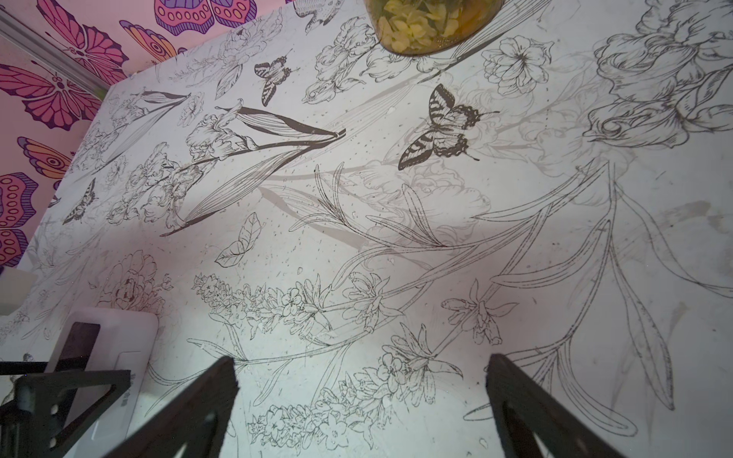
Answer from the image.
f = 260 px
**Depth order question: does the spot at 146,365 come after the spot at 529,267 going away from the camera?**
Yes

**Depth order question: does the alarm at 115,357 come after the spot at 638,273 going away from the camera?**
Yes

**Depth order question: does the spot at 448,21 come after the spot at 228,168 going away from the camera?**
No

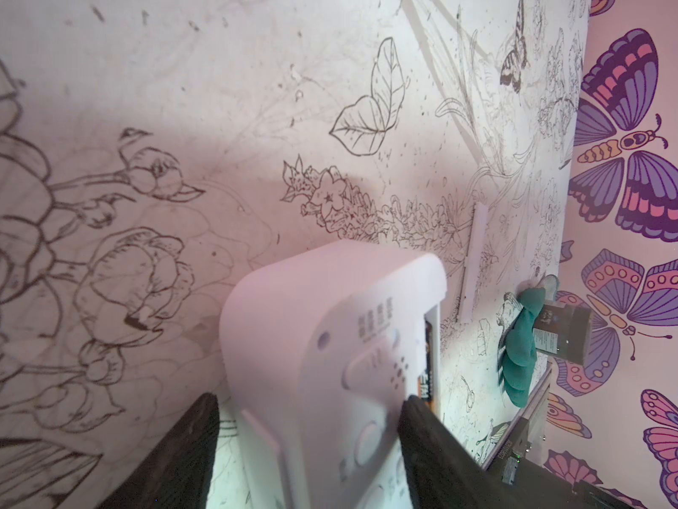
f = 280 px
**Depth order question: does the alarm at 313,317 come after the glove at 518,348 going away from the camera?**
No

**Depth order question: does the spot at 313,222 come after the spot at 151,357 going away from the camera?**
Yes

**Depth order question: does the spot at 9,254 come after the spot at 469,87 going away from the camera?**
No

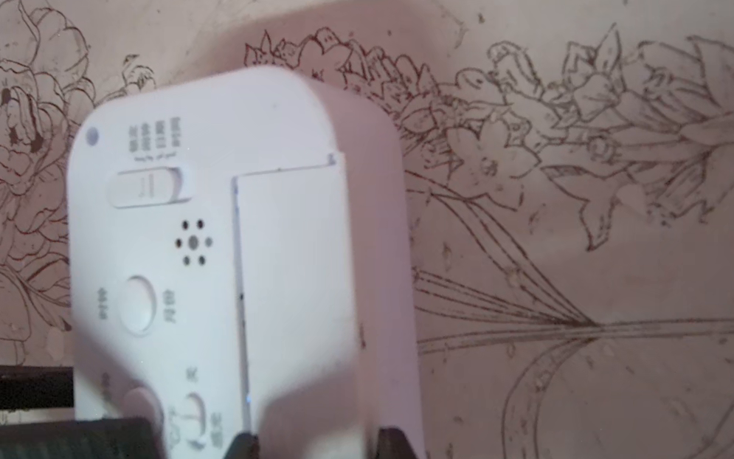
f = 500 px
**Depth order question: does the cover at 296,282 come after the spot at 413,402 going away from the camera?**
No

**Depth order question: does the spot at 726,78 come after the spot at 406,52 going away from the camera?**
No

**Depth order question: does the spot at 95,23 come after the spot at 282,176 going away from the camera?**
Yes

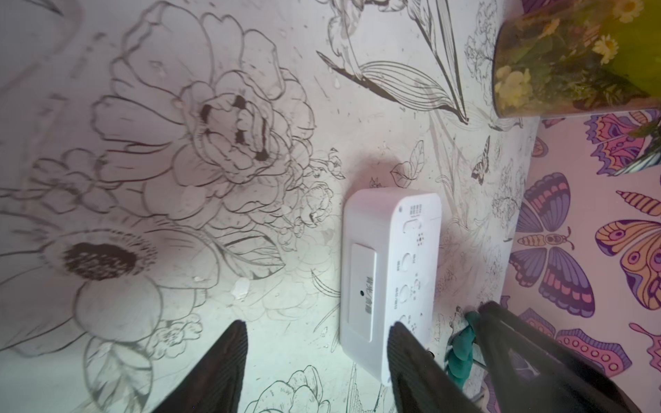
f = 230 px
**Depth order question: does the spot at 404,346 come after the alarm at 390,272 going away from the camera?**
No

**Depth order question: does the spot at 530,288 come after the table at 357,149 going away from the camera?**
Yes

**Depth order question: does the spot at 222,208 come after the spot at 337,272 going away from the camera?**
No

